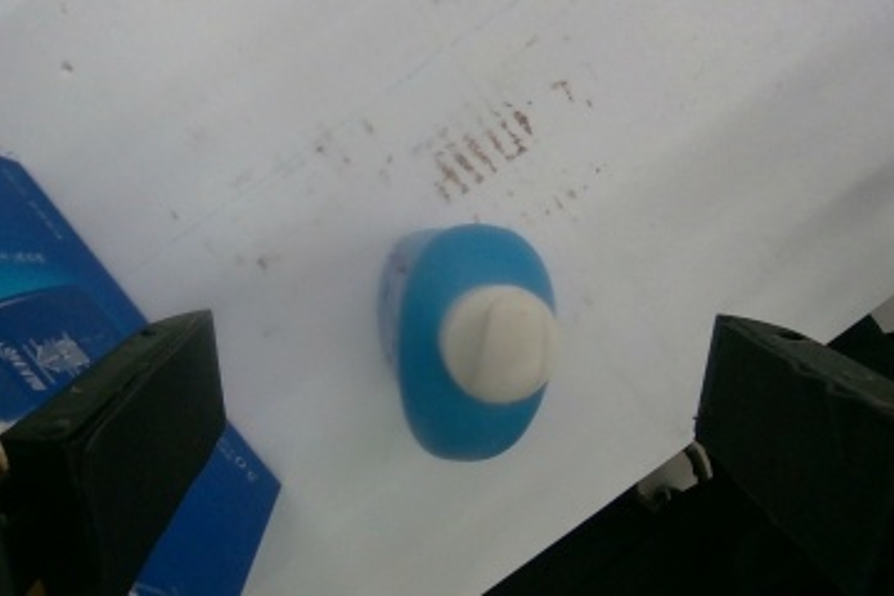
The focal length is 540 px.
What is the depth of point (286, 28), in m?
0.316
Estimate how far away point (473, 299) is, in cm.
14.8
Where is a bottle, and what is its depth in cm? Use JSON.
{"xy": [470, 338], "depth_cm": 14.4}
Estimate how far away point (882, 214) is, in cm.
35.7
